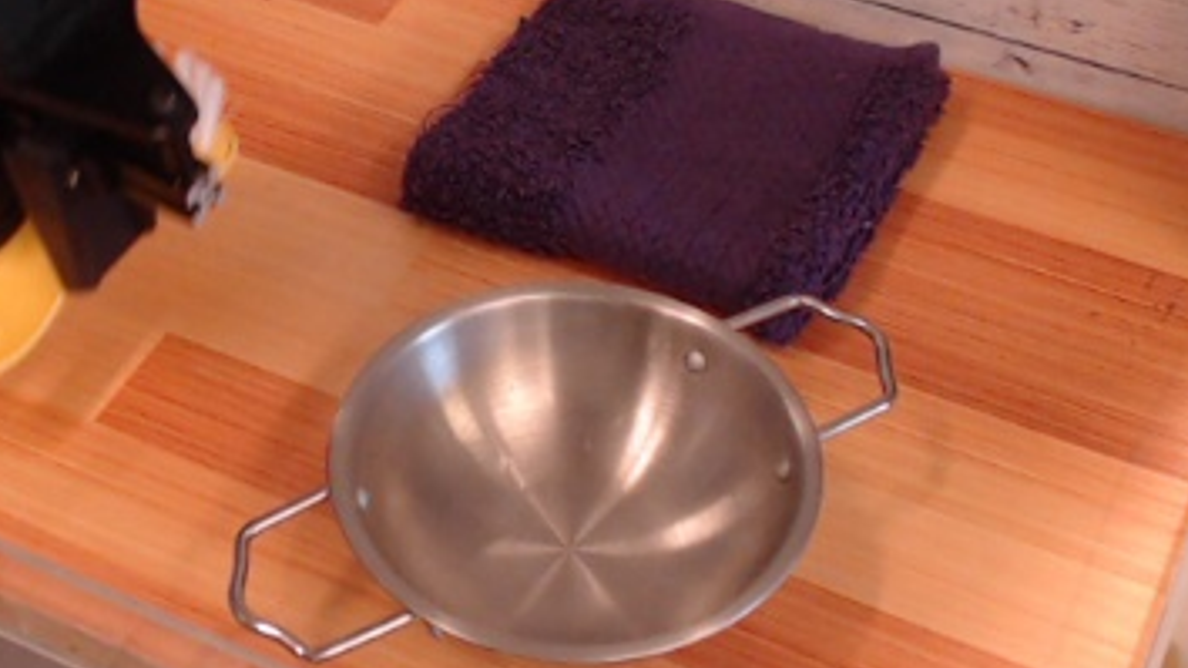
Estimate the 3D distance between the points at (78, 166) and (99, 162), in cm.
0.5
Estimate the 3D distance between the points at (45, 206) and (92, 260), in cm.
1.8
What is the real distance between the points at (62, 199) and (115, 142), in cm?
1.7
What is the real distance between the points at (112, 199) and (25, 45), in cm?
5.1
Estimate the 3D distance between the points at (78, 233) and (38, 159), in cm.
2.2
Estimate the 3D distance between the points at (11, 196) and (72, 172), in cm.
5.2
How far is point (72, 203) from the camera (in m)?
0.421
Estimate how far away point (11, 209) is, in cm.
46.4
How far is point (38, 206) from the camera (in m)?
0.430
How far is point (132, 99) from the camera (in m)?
0.398
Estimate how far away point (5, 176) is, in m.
0.458
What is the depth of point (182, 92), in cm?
39.8
